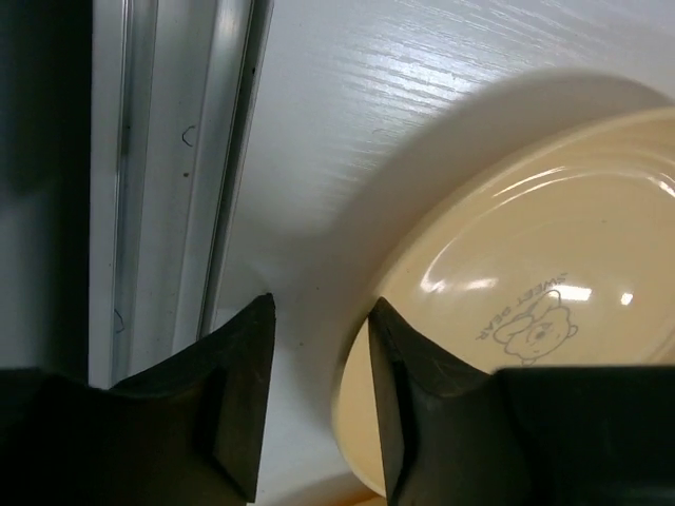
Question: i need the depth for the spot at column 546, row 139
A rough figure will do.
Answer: Roughly 0.14 m

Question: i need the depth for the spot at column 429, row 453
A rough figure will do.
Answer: Roughly 0.06 m

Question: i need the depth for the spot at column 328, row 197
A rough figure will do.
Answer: Roughly 0.13 m

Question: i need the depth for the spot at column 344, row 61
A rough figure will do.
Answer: Roughly 0.12 m

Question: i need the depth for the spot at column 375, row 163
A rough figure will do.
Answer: Roughly 0.13 m

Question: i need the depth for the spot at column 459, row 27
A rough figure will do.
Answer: Roughly 0.12 m

